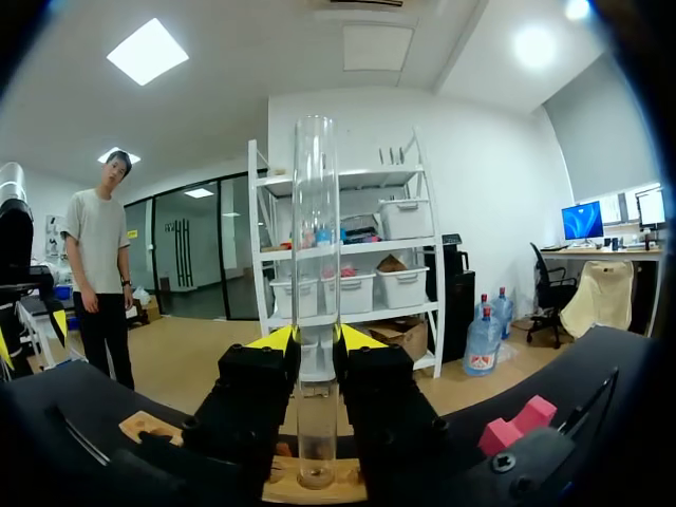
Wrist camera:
### Would you say the spot at pixel column 240, row 111 sits under 1 m away from the camera?
no

### Estimate the true distance between the spot at pixel column 182, row 261 and the spot at pixel column 421, row 99.
4.09 m

### Work out how far the spot at pixel column 486, row 321 is from the camera's viewpoint.
1.13 m

### Would you say the spot at pixel column 421, row 99 or the spot at pixel column 228, row 113 is farther from the camera?
the spot at pixel column 228, row 113

